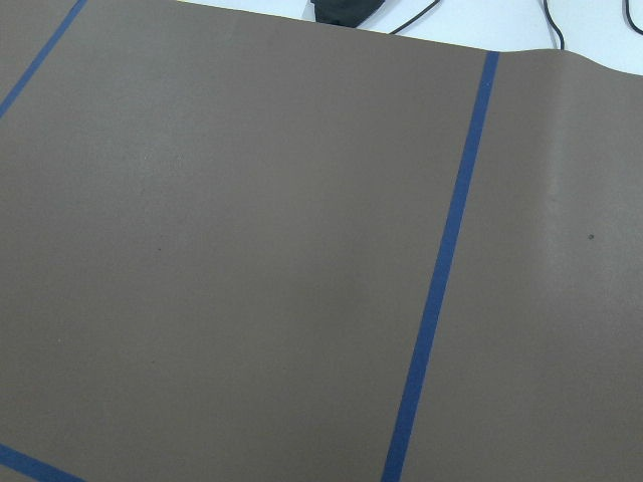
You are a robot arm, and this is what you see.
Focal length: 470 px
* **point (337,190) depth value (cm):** 34.7
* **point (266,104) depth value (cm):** 38.7
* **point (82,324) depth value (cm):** 32.3
